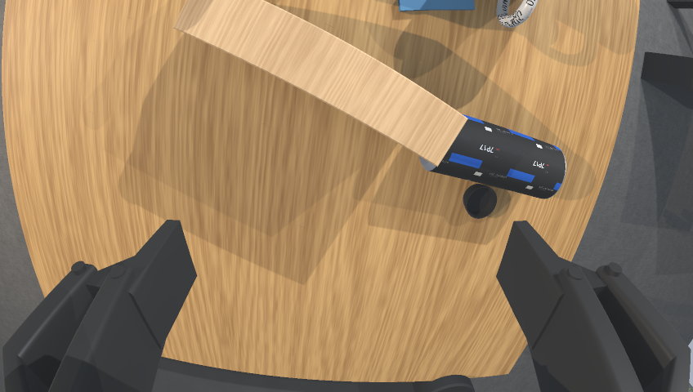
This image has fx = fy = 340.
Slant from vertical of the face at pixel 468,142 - 72 deg
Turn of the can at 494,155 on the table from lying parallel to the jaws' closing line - 13 deg
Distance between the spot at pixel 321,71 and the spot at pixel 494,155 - 0.154 metres
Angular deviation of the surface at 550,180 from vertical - 85 deg
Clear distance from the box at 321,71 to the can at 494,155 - 0.006 metres
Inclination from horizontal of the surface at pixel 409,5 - 1 deg
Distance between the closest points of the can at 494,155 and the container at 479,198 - 0.008 metres
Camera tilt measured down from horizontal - 67 deg
